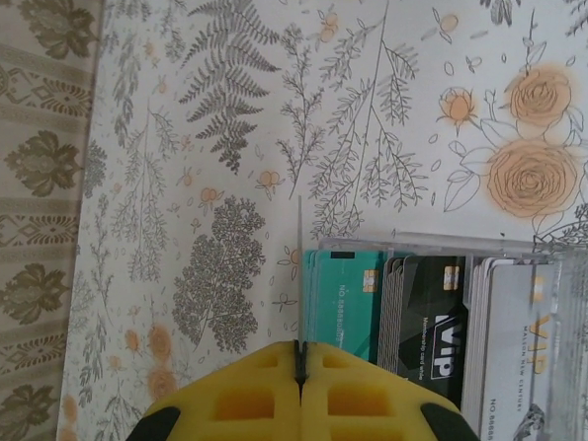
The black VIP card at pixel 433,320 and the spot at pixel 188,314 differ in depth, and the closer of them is the black VIP card at pixel 433,320.
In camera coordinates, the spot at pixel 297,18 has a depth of 267 mm.
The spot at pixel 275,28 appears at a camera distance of 277 mm.
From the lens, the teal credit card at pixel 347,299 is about 182 mm away.
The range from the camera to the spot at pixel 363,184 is 243 mm.
